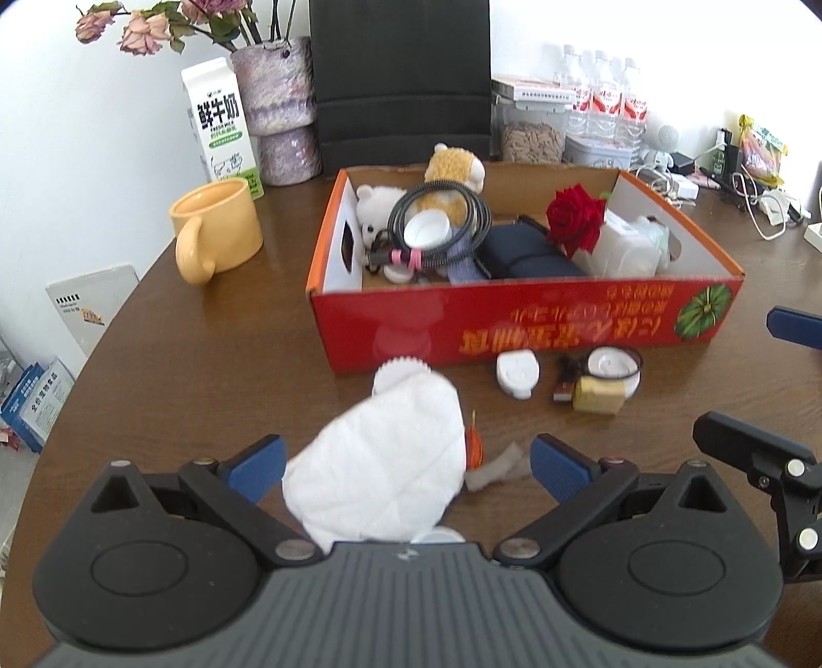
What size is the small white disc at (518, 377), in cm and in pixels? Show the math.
True size ≈ 3.2 cm
Edge pixels: (518, 350), (518, 399)
Size in the image = 399 - 350 = 49 px
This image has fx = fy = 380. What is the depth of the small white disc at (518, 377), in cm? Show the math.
Distance from the camera = focal length * true size / size in the image = 380 * 3.2 / 49 = 24.8 cm
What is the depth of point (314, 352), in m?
0.281
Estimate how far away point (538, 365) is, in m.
0.241
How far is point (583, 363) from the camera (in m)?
0.246
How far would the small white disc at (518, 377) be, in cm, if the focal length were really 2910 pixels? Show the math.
Distance from the camera = focal length * true size / size in the image = 2910 * 3.2 / 49 = 190.0 cm
